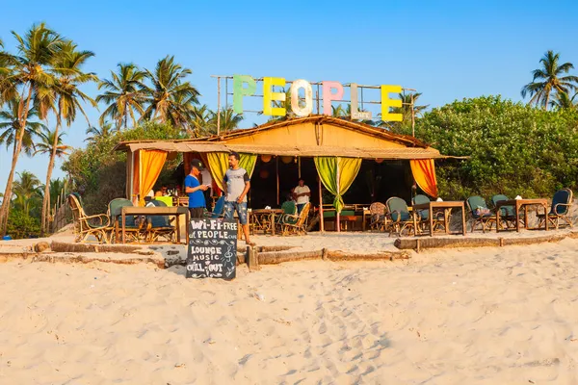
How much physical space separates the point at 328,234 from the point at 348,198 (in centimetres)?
653

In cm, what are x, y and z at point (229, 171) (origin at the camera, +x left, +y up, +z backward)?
(77, 27, -756)

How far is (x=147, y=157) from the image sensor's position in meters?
13.2

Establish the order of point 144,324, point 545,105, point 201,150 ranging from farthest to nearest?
point 545,105
point 201,150
point 144,324

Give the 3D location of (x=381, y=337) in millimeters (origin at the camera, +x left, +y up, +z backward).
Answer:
(-707, -1102, -4430)

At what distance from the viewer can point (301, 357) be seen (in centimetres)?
411

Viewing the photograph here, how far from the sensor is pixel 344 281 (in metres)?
5.98

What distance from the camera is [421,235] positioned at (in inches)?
414

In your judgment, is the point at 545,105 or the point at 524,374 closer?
the point at 524,374

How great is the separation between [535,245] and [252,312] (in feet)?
15.6

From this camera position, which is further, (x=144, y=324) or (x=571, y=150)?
(x=571, y=150)

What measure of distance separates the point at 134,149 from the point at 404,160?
7323mm

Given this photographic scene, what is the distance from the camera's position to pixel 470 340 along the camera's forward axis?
4.31 m

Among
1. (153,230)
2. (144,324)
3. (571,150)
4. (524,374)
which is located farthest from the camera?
(571,150)

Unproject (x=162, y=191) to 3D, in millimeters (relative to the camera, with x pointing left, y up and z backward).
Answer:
(2991, 34, -13758)

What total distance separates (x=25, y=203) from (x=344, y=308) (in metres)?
31.8

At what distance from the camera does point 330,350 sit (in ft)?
13.8

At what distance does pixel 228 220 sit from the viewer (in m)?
6.00

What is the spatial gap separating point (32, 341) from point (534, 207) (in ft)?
44.1

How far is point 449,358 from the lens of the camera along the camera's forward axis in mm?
4035

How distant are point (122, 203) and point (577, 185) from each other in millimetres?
12263

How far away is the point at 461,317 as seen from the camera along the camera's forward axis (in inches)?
188

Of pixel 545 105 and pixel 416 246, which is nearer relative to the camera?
pixel 416 246
